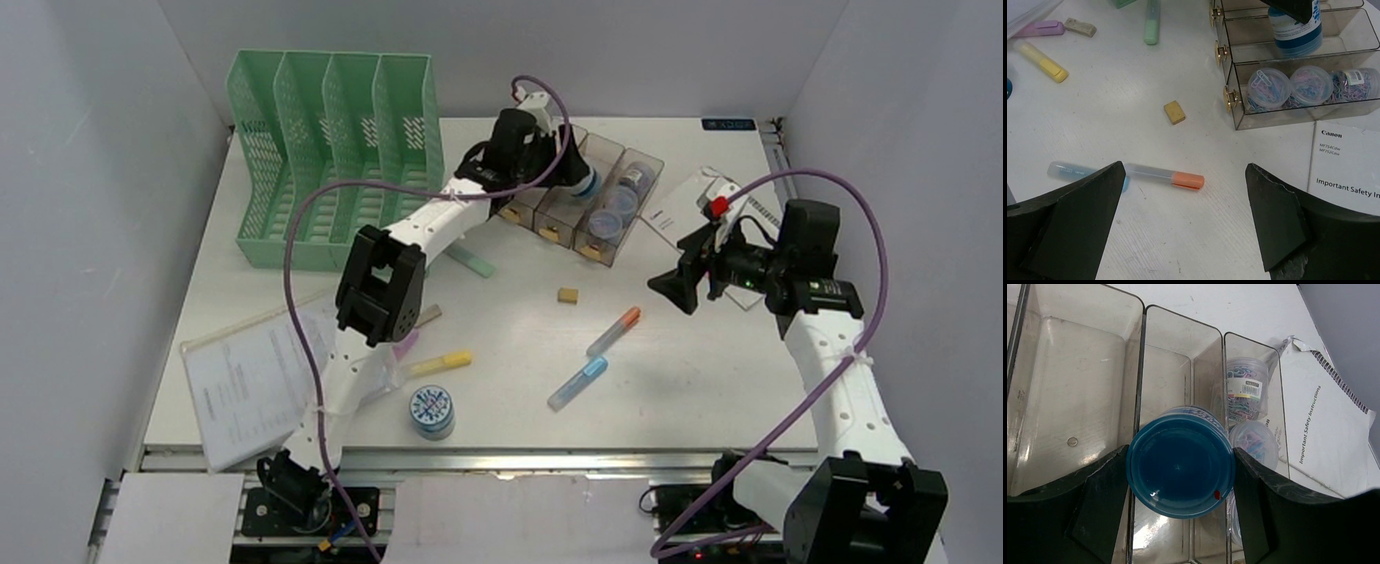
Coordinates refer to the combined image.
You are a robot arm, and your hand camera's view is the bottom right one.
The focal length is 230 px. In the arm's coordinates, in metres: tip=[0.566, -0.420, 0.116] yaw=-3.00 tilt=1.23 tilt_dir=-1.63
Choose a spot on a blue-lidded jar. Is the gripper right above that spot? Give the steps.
Blue-lidded jar: pixel (1180, 458)
Where the gripper would land: (1181, 451)
Offset right in the picture ≈ -0.008 m
Offset up in the picture ≈ -0.008 m
Picture right, in the arm's axes = (cos(yaw), sin(yaw)) = (cos(-3.00), sin(-3.00)) = (-0.990, -0.141)
Picture up, in the arm's axes = (-sin(yaw), cos(yaw)) = (0.141, -0.990)
Move = offset right × picture right + offset up × picture up = -0.008 × (-0.990, -0.141) + (-0.008) × (0.141, -0.990) = (0.007, 0.009) m
Goal = tip + move = (0.566, -0.420) + (0.007, 0.009) = (0.573, -0.411) m
Length of the move = √(0.007² + 0.009²) = 0.011 m
Lined up (within 0.02 m)? 0.011 < 0.02, so yes
